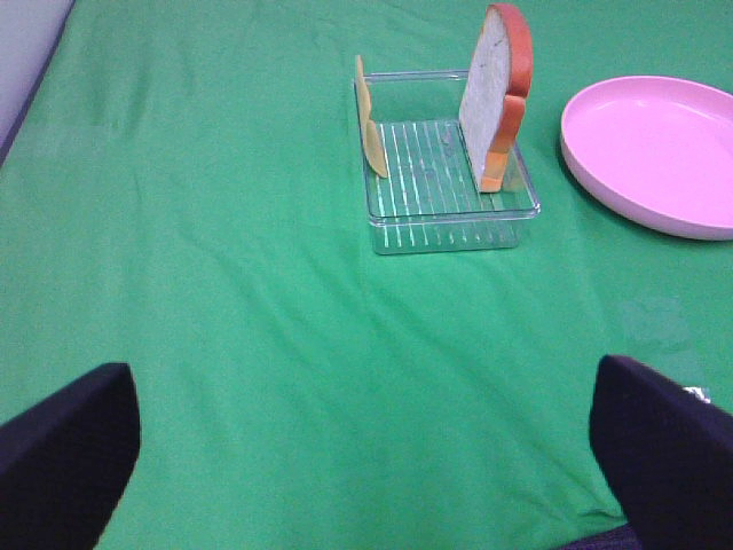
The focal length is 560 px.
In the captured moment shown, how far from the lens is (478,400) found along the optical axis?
0.381 m

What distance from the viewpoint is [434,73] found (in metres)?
0.543

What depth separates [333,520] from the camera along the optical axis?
33.3 cm

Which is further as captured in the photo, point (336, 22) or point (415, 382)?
point (336, 22)

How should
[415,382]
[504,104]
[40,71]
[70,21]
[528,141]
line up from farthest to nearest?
[70,21] → [40,71] → [528,141] → [504,104] → [415,382]

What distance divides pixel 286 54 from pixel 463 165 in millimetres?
258

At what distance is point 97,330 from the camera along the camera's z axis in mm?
412

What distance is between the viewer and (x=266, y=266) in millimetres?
452

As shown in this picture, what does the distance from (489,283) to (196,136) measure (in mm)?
314

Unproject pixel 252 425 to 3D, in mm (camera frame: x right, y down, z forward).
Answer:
(-73, 114, 368)

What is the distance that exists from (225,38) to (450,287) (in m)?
0.423

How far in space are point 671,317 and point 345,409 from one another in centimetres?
25.4

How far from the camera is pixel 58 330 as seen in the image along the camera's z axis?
411mm

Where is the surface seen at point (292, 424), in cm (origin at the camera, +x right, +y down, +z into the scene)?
(-4.7, 11.4, 36.9)

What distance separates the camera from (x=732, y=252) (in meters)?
0.467

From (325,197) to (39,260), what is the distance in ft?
0.771

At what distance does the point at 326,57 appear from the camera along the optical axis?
2.106ft

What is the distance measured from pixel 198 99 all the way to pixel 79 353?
29.9 cm

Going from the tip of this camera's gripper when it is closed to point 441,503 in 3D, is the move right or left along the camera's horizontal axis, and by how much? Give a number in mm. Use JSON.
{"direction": "right", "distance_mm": 46}

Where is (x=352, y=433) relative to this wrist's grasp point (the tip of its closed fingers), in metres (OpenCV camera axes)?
(-0.008, 0.087, 0.245)

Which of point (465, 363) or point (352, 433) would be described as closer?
point (352, 433)

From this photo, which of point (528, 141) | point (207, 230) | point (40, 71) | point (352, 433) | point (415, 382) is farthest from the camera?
point (40, 71)

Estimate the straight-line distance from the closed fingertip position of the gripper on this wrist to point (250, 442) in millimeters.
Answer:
267

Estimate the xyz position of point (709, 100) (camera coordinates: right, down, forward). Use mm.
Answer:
(340, -147, 562)

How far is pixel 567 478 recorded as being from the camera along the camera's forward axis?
0.350m

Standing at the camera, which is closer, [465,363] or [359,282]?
[465,363]

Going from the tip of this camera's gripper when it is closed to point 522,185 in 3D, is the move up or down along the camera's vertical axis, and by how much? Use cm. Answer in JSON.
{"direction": "up", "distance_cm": 8.4}
